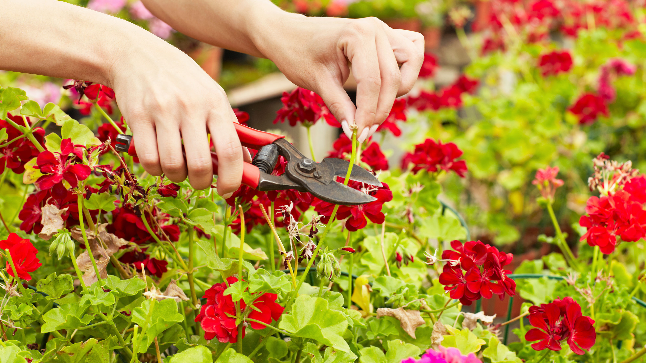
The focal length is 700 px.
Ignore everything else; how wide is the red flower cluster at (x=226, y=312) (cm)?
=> about 6.2 centimeters
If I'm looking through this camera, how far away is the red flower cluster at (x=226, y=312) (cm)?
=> about 48.1 centimeters
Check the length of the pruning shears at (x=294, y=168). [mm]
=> about 199 millimeters
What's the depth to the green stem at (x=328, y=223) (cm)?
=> about 50.4 centimeters
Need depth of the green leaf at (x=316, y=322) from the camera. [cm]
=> about 48.6 centimeters
